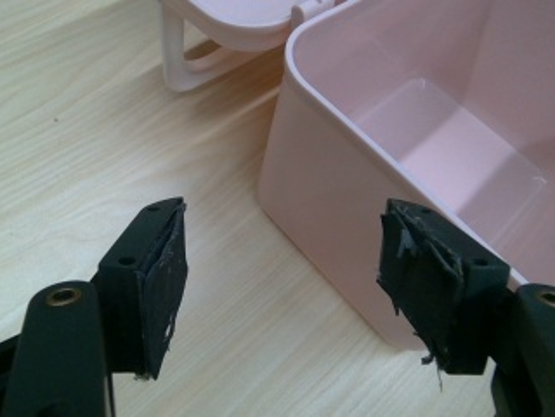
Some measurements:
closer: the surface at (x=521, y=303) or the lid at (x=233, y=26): surface at (x=521, y=303)
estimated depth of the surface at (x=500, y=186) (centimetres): 30.7
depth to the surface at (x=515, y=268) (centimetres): 27.6
